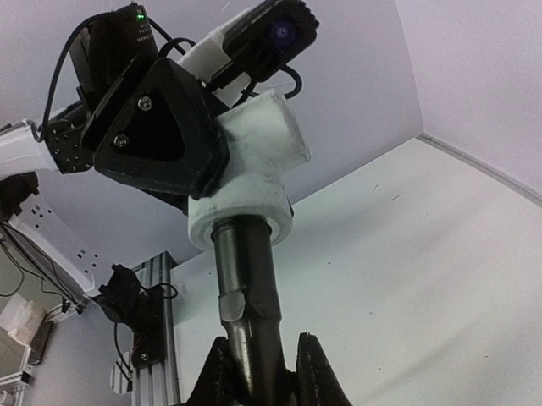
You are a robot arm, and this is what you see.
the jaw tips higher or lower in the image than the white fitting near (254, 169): lower
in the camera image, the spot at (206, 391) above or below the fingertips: below
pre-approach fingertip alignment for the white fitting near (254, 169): left by 0.6 cm; up by 5.5 cm
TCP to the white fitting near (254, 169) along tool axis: 3.0 cm
